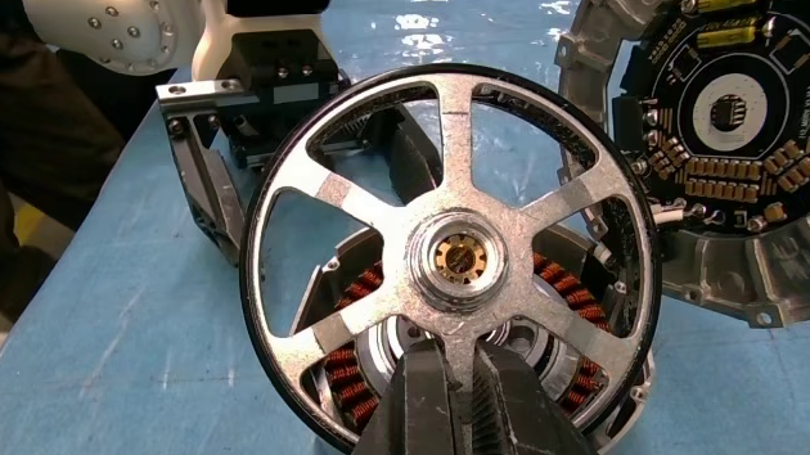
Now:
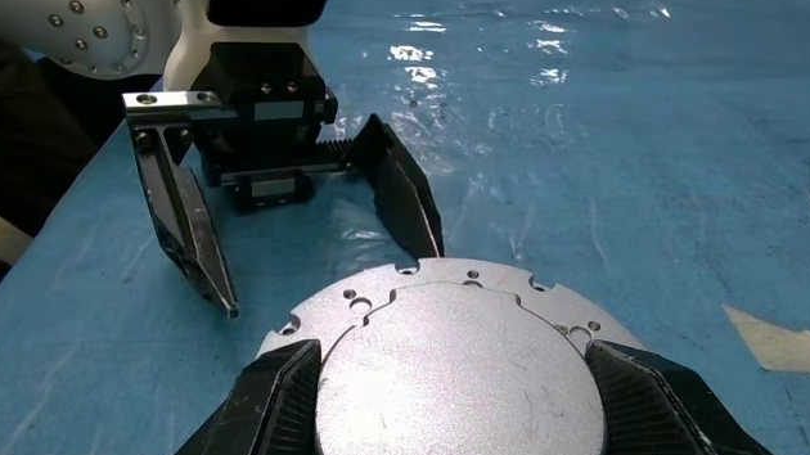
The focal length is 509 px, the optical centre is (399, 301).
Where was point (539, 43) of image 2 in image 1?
[540, 5]
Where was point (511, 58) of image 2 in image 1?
[512, 20]
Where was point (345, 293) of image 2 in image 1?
moved
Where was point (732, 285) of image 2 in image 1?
hidden
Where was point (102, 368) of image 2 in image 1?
[166, 305]
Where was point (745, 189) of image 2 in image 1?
hidden
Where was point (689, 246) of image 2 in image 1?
hidden
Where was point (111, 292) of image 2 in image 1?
[165, 245]
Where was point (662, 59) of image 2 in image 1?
hidden
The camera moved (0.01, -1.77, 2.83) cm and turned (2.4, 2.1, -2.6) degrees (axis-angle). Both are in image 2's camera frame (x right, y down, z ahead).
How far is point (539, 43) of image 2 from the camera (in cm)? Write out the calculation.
Same point in image 1: (540, 5)
Lens distortion: small
Corrected for the turn = (540, 5) rotated by (-2.4, -2.1, 2.6) degrees = (530, 42)
Parallax in x = 530 - 539 = -9 px, too small to triangulate
Depth by eye ≈ 38.9 cm
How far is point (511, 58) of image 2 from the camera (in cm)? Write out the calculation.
Same point in image 1: (512, 20)
Lens distortion: small
Corrected for the turn = (512, 20) rotated by (-2.4, -2.1, 2.6) degrees = (502, 54)
Parallax in x = 502 - 511 = -9 px, too small to triangulate
Depth by eye ≈ 36.7 cm
